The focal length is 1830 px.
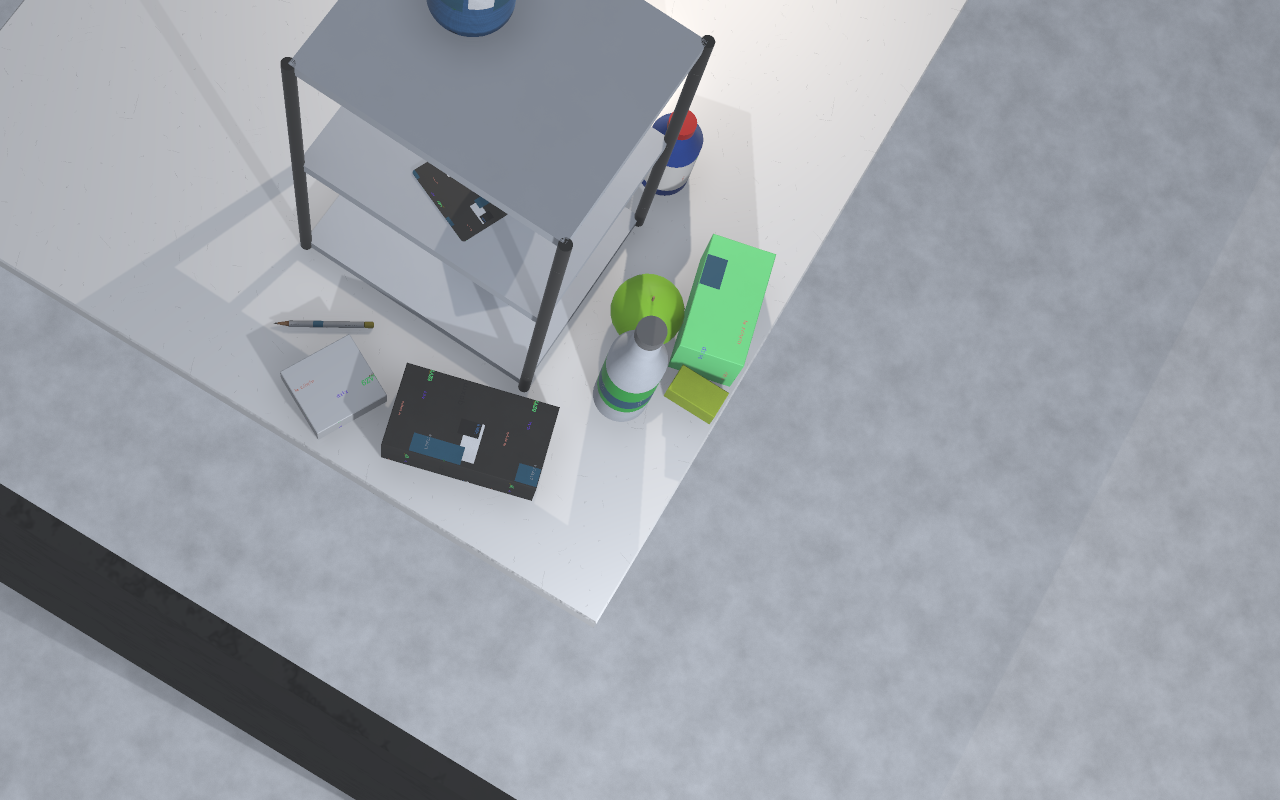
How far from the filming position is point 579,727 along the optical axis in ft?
8.594

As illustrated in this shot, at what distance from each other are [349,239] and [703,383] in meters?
0.406

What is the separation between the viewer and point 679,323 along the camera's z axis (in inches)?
76.25

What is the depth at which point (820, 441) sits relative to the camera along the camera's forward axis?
2782 mm

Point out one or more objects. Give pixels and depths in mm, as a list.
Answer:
- box [333, 386]: 1893 mm

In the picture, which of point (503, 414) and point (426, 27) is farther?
point (503, 414)

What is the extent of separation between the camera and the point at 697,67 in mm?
1630

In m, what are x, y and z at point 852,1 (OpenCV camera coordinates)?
(0.246, -0.461, 2.124)

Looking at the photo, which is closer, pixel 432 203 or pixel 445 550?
pixel 432 203

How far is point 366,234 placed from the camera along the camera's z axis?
1.953 m

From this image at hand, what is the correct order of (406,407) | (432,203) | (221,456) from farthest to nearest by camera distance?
(221,456) > (406,407) > (432,203)

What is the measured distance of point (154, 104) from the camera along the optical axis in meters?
1.974

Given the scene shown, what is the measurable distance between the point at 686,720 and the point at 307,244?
3.382 feet

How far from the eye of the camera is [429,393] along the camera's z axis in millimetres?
1872

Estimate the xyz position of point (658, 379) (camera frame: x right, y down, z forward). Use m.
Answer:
(0.018, -0.020, 1.825)

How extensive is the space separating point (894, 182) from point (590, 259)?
1.055 metres

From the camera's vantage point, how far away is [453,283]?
1952 mm

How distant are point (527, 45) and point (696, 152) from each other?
0.405 metres
